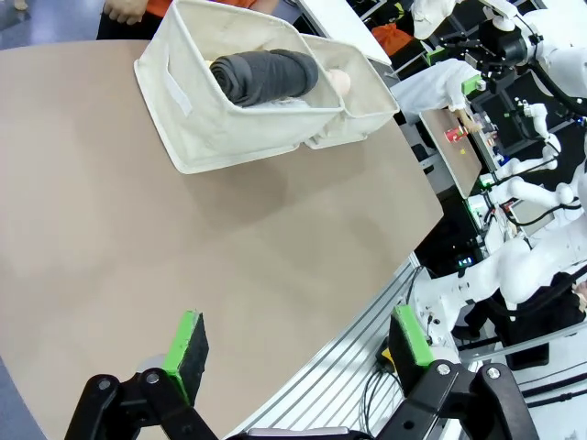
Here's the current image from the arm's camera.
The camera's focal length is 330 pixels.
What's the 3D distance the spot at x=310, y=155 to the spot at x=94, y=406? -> 24.7in
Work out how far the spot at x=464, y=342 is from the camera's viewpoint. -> 95.8in
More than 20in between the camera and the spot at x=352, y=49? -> yep
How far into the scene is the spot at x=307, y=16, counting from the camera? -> 43.0in
